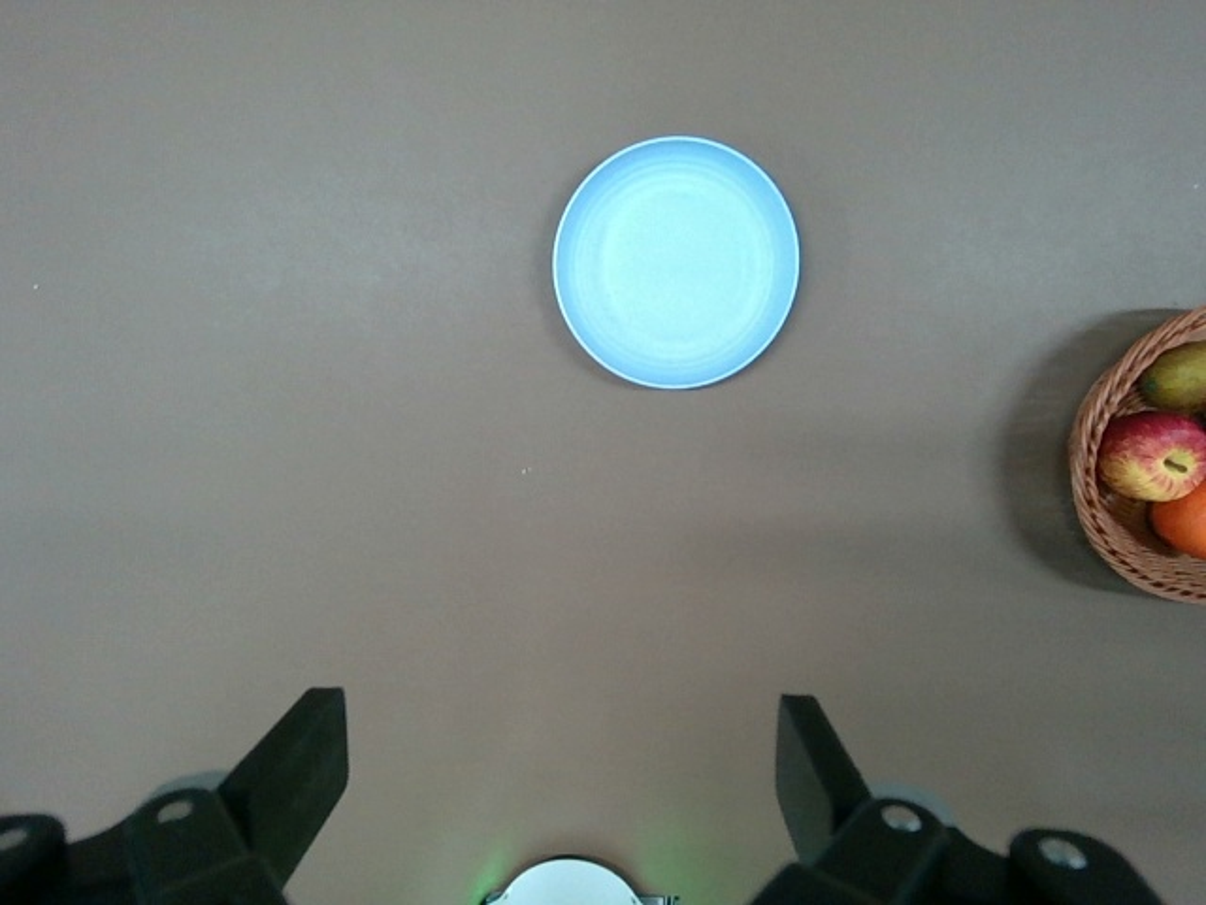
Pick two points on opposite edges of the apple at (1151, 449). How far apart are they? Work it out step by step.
Real span: about 6.9 cm
Edge pixels: (1151, 411), (1151, 500)
Span in pixels = 500 - 411 = 89 px
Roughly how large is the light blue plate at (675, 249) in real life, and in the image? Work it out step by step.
Real span: about 19.8 cm
Edge pixels: (637, 144), (715, 380)
Span in pixels = sqrt((715 - 637)^2 + (380 - 144)^2) = 249 px
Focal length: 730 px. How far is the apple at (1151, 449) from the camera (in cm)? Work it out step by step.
Distance = focal length * real span / span in pixels = 730 * 6.9 / 89 = 56.6 cm
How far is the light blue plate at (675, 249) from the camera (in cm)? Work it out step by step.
Distance = focal length * real span / span in pixels = 730 * 19.8 / 249 = 58.0 cm
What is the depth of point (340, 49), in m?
0.589
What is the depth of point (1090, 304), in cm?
61.1
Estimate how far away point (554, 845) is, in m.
0.715
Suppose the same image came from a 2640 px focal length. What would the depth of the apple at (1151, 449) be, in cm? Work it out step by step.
Distance = focal length * real span / span in pixels = 2640 * 6.9 / 89 = 204.7 cm
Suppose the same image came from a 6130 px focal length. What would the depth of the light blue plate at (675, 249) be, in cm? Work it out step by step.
Distance = focal length * real span / span in pixels = 6130 * 19.8 / 249 = 487.4 cm
